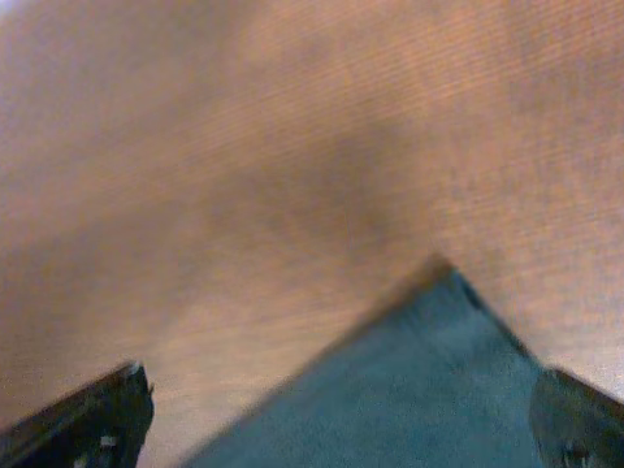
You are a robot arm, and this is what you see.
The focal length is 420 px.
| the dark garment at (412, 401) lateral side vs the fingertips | right |
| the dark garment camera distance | 16.9 cm |
